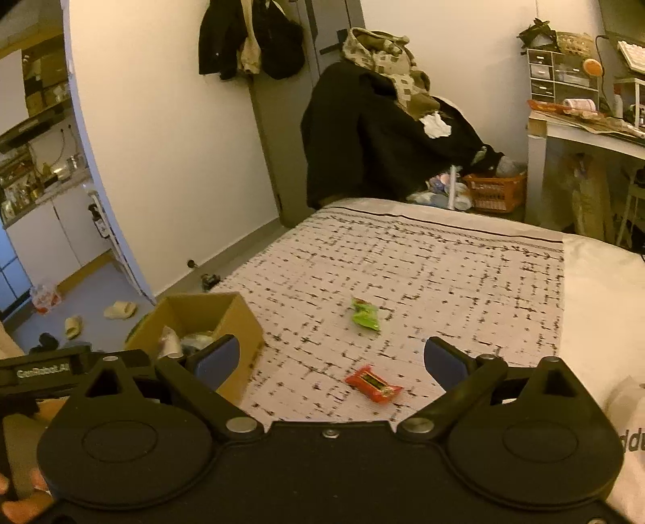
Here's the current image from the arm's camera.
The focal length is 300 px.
Pixel column 379, row 35 or pixel column 521, row 247, which one's closer?
A. pixel column 379, row 35 B. pixel column 521, row 247
=> B. pixel column 521, row 247
I'm trying to figure out if pixel column 257, row 220 or pixel column 283, row 95 is closer to the camera. Which?
A. pixel column 257, row 220 B. pixel column 283, row 95
=> B. pixel column 283, row 95
Is it the case that pixel column 503, row 335 lies farther from the camera than pixel column 275, row 345?
A. No B. Yes
=> A. No
what is distance of pixel column 434, row 299 to the camera
A. 24 cm B. 13 cm C. 44 cm D. 82 cm
=> C. 44 cm
Please estimate how far pixel column 503, row 335 lies from pixel column 283, row 95.
A. 103 cm B. 152 cm
=> B. 152 cm
